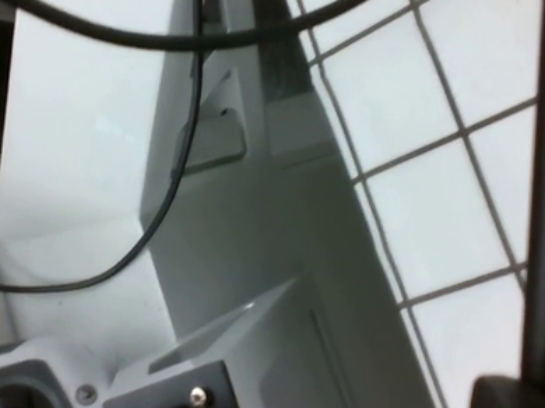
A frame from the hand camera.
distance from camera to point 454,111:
0.268m.
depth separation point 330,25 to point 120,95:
0.121m.
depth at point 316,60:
0.288m.
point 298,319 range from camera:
0.472m.
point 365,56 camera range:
0.280m.
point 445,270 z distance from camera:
0.272m.
